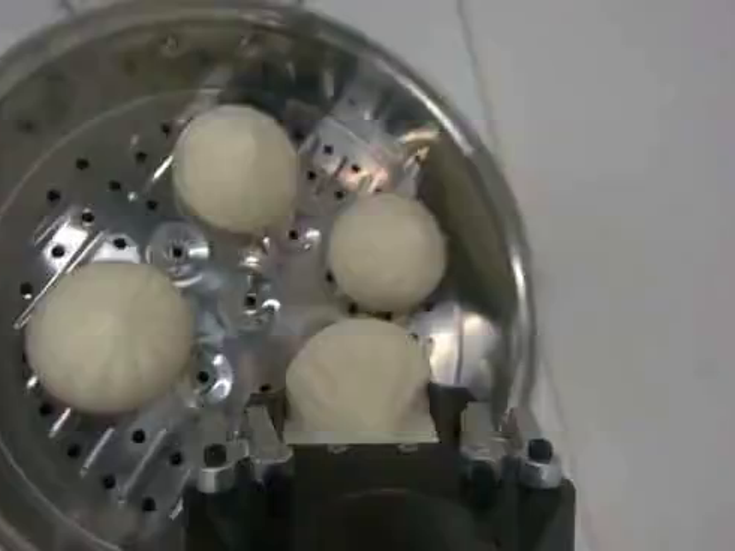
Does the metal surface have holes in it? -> Yes, the metal surface has many small holes.
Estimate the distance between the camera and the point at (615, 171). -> Roughly 0.50 metres from the viewpoint.
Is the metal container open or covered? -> Open, with no lid on
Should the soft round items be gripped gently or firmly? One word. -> Gently
